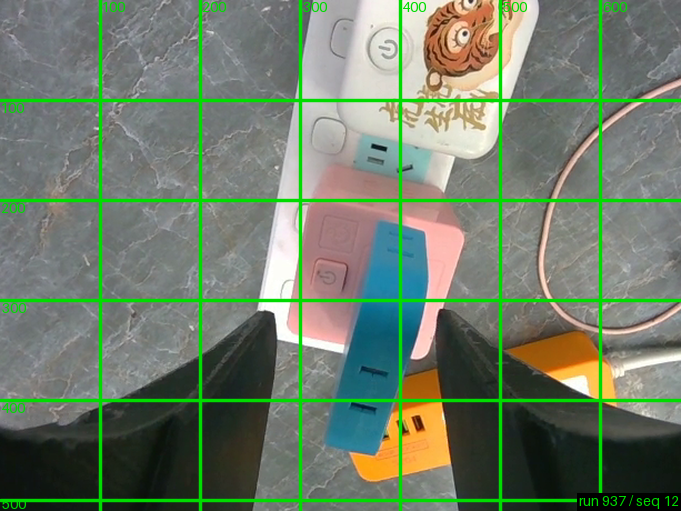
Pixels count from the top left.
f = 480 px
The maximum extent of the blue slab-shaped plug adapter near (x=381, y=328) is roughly 6.8 centimetres.
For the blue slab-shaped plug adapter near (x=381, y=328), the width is 1.7 centimetres.
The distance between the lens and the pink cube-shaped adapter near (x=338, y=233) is 17.6 centimetres.
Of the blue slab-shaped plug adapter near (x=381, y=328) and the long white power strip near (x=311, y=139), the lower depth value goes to the blue slab-shaped plug adapter.
